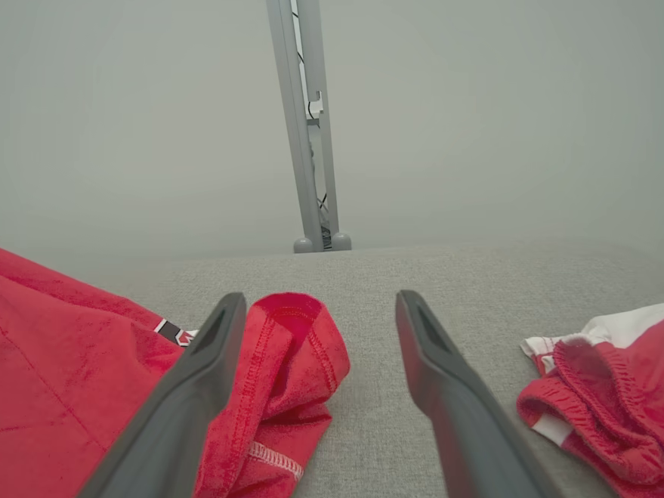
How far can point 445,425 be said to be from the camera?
7.1cm

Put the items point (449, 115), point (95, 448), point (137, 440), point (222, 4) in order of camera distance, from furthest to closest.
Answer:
point (449, 115)
point (222, 4)
point (95, 448)
point (137, 440)

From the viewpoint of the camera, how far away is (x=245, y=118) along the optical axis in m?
0.644

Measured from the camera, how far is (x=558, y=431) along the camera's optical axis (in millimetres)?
204

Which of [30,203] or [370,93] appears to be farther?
[30,203]

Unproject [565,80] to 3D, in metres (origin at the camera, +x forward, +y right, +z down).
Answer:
(0.610, 0.368, -0.266)

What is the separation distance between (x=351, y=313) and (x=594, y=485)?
19.4 centimetres

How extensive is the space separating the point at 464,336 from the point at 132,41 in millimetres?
647

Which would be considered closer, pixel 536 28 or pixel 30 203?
pixel 536 28

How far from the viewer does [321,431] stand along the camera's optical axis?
0.715 feet

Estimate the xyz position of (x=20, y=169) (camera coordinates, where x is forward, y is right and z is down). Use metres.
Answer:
(0.679, -0.592, -0.151)

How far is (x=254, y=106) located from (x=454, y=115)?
1.095ft

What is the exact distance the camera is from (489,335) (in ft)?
0.951

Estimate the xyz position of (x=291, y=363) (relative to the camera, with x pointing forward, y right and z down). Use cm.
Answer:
(19.9, -2.2, 6.2)

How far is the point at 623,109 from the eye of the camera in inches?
24.63

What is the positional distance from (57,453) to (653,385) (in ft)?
1.055

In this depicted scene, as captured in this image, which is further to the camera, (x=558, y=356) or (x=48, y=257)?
(x=48, y=257)

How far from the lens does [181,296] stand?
0.374 m

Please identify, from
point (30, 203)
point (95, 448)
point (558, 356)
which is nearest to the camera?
point (95, 448)

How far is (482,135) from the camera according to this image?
2.155ft

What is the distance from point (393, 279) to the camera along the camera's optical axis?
374 millimetres

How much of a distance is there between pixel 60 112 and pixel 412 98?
60.6 cm

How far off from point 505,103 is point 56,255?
0.920 m
